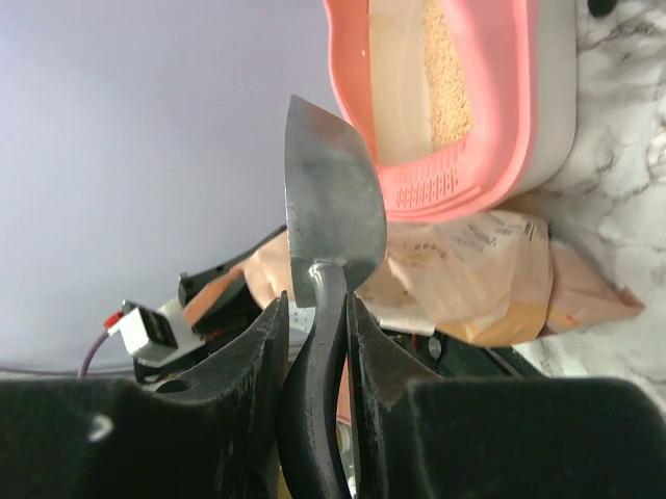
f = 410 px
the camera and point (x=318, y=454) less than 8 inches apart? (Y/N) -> Y
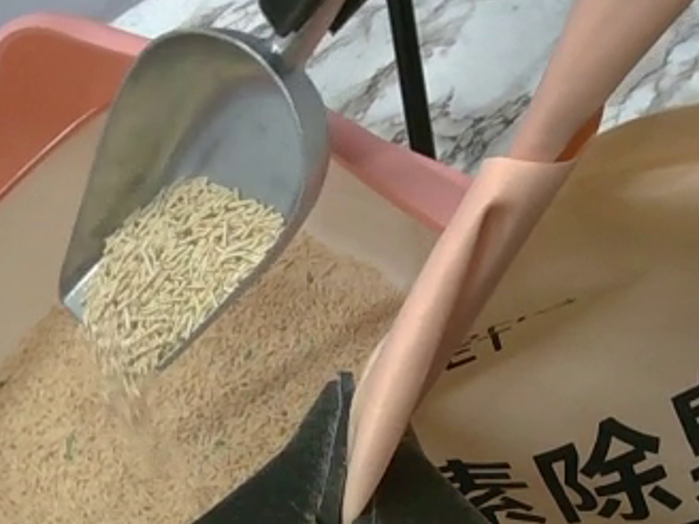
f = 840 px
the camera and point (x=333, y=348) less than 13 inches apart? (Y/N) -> N
